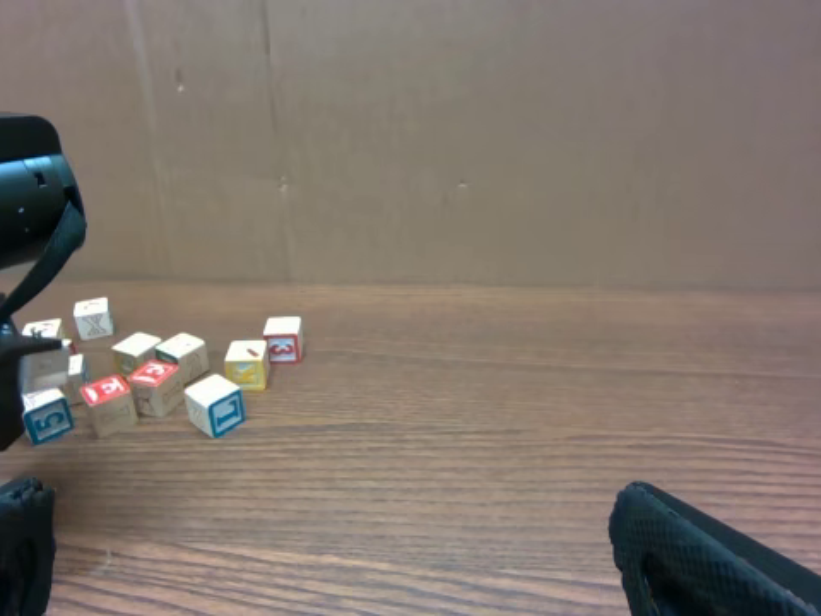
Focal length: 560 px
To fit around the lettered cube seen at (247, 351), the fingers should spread 0.036m.
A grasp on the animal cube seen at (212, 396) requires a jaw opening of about 0.041m.
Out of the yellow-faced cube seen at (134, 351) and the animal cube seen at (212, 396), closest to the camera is the animal cube.
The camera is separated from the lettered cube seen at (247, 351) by 0.449m.
